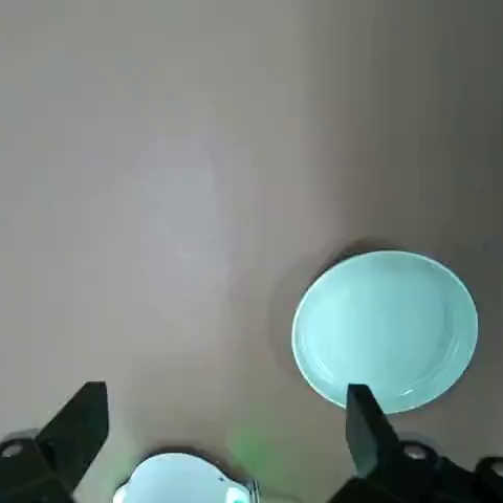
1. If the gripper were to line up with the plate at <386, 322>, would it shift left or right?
Right
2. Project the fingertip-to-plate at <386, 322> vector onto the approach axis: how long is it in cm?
29.0 cm
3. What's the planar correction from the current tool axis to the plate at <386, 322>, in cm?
Right by 15.2 cm; down by 5.8 cm
